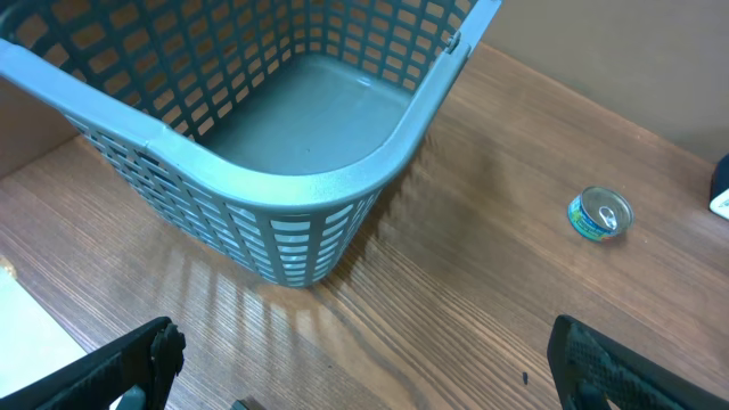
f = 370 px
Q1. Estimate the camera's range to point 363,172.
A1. I'd estimate 174 mm.

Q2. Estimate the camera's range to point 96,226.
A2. I'd estimate 432 mm.

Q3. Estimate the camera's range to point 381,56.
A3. I'd estimate 551 mm.

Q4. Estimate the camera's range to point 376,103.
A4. I'd estimate 563 mm.

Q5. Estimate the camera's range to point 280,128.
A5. I'd estimate 510 mm.

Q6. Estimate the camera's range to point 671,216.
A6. I'd estimate 561 mm.

